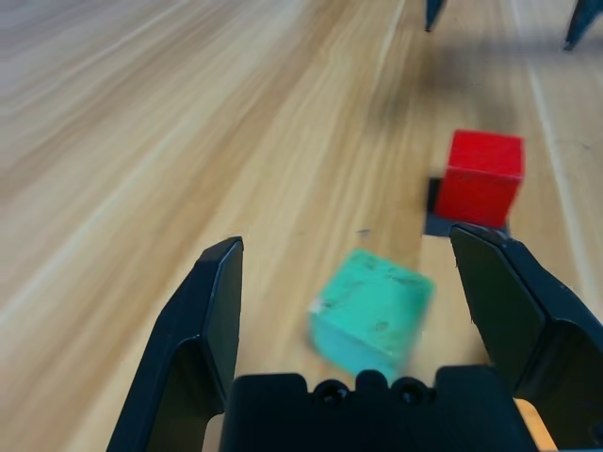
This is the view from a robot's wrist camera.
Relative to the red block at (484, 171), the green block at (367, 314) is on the left in the image.
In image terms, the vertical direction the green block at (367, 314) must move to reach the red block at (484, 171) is up.
